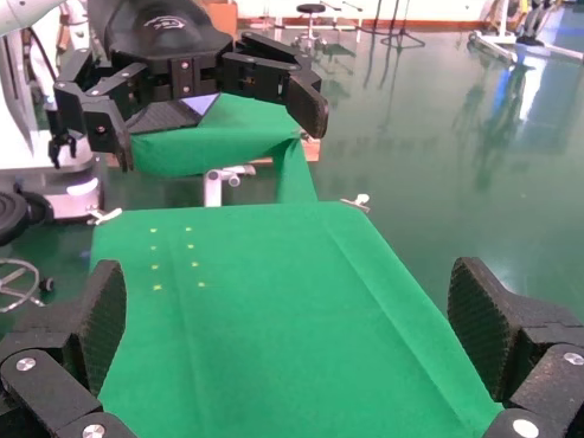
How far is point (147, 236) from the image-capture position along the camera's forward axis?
3.227 ft

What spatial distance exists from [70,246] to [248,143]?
83.9cm

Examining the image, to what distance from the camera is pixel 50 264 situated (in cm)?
174.9

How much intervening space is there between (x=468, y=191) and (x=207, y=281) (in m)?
1.918

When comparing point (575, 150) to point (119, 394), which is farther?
point (575, 150)

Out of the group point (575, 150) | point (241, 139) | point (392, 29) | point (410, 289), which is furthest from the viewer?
point (392, 29)

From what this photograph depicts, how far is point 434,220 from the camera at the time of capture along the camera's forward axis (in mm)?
2271

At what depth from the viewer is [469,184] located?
2560 millimetres

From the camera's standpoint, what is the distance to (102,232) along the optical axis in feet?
3.215

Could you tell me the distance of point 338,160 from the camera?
274.3cm

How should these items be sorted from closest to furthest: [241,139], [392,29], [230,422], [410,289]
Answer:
[230,422] < [410,289] < [241,139] < [392,29]

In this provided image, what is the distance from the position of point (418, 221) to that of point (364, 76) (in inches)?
79.63

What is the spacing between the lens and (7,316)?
148.3 centimetres

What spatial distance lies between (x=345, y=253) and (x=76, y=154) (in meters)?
1.382

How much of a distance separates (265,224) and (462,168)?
190.5cm

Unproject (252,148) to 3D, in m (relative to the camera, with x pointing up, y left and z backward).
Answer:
(0.203, 0.117, -1.508)

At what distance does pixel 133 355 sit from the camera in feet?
2.342

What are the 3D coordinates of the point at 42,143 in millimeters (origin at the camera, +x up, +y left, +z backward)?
(284, 942, -1892)

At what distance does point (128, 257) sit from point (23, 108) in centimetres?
119.3

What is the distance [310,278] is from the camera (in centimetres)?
90.5

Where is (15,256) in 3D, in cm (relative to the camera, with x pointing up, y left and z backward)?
(-13.3, 98.8, -177.3)

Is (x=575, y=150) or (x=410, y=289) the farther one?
(x=575, y=150)

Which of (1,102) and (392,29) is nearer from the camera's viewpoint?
(1,102)
